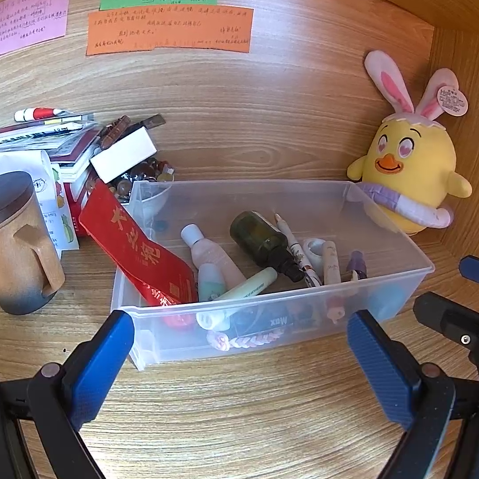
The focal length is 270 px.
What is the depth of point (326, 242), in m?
0.273
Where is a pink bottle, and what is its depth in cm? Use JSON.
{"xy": [205, 251], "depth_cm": 26.7}
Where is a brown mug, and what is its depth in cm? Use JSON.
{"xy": [15, 279], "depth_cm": 16.9}
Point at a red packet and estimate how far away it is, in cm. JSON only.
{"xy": [158, 273], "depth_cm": 18.9}
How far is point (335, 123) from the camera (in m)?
0.375
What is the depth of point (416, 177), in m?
0.289
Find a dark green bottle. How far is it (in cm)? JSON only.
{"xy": [264, 243], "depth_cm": 25.5}
